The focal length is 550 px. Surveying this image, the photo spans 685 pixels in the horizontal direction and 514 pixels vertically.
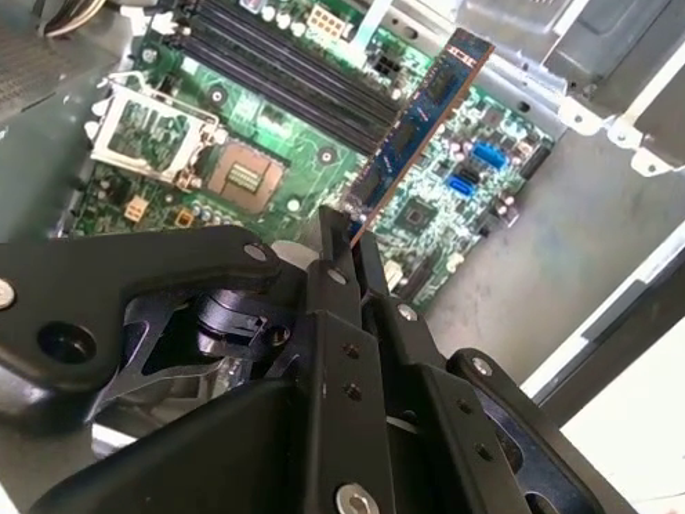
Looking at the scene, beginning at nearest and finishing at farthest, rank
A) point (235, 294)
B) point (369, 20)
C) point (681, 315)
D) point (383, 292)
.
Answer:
point (235, 294) → point (383, 292) → point (681, 315) → point (369, 20)

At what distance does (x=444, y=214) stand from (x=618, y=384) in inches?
6.49

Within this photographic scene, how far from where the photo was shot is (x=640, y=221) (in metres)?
0.258

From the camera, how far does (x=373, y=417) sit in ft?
0.257

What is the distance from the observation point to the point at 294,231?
0.368 meters

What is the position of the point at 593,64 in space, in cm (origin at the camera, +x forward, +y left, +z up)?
(33.6, -15.1, 11.6)

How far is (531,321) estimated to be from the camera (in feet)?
0.981

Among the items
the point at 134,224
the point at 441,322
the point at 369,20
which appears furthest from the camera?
the point at 441,322

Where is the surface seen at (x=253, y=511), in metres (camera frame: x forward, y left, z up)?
(0.064, 0.011, -0.030)

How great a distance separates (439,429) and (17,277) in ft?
0.213

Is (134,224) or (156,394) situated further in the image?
(134,224)

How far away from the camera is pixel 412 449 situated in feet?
0.282

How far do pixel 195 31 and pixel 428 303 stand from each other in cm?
23.6

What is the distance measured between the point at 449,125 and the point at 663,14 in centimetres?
13.3

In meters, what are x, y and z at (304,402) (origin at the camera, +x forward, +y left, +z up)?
(0.079, 0.006, -0.021)

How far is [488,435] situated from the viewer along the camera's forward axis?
87mm

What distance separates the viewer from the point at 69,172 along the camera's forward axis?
1.073ft

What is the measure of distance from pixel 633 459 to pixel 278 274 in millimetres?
880

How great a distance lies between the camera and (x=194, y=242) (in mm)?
101

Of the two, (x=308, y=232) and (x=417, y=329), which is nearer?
(x=417, y=329)

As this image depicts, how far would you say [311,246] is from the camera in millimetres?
141

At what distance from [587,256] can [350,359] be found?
0.228 meters

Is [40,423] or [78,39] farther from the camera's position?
[78,39]
